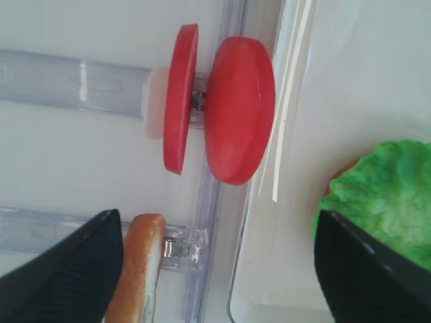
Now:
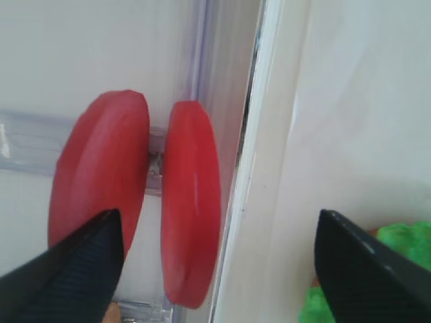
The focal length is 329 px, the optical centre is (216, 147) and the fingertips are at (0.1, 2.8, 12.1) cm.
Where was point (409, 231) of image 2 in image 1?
[397, 145]
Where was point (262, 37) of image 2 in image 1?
out of view
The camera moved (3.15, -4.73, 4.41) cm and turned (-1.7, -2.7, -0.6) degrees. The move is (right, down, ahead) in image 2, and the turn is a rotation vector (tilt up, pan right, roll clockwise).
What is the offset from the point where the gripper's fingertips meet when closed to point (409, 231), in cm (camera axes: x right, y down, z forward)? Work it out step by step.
Same point in image 1: (397, 145)
Lens distortion: small
Without the rotation = (397, 145) rotated by (1.7, 2.7, 0.6) degrees = (418, 137)
Shift in y = 137 - 231 = -94 px
Pixels from centre = 137 - 147 = -10 px
Depth = (focal length · move down - pixels from centre · move ahead) / shift = (329 · (-4.73) - (-10) · 4.41) / (-94) = (-1556.17 - (-44.1)) / (-94) = -1512.07 / (-94) = 16.1 cm
Right of the camera = (x - centre x) · depth / focal length = (409 - 216) · 16.1 / 329 = 9.4 cm
Down from the camera = (y - centre y) · depth / focal length = (231 - 147) · 16.1 / 329 = 4.1 cm
From the fingertips = (right, down, depth) - fingertips = (9.4, 4.1, 16.1) - (0.1, 2.8, 12.1) = (9.3, 1.3, 4.0) cm
Between the fingers? no
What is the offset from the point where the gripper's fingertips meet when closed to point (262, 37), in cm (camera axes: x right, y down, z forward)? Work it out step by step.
Same point in image 1: out of view, so can't triangulate
Estimated depth ≈ 16.4 cm
Right of the camera = (x - centre x) · depth / focal length = (262 - 216) · 16.4 / 329 = 2.3 cm
Down from the camera = (y - centre y) · depth / focal length = (37 - 147) · 16.4 / 329 = -5.5 cm
From the fingertips = (right, down, depth) - fingertips = (2.3, -5.5, 16.4) - (0.1, 2.8, 12.1) = (2.2, -8.3, 4.3) cm
Between the fingers? no
